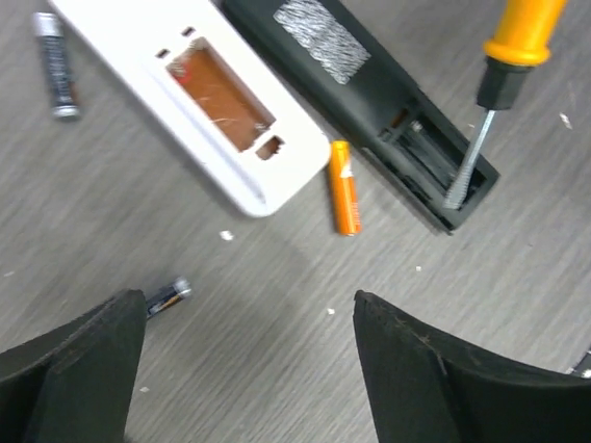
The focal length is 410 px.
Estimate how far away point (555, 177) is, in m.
0.211
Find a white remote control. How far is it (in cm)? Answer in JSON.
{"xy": [197, 94], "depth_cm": 17.1}
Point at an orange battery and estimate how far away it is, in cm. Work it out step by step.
Position in the image: (343, 187)
Edges: (336, 141), (349, 235)
Span in pixels = sqrt((349 - 336)**2 + (235 - 141)**2) = 95 px
Physical span ~ 4.3 cm
Depth = focal length * physical span / span in pixels = 410 * 4.3 / 95 = 18.6 cm
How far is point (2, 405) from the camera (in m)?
0.064
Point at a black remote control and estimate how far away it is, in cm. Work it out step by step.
Position in the image: (373, 94)
Edges: (330, 123), (394, 59)
Span in pixels = sqrt((394 - 330)**2 + (123 - 59)**2) = 91 px
Physical span ~ 3.9 cm
Depth = focal length * physical span / span in pixels = 410 * 3.9 / 91 = 17.6 cm
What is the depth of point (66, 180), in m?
0.176
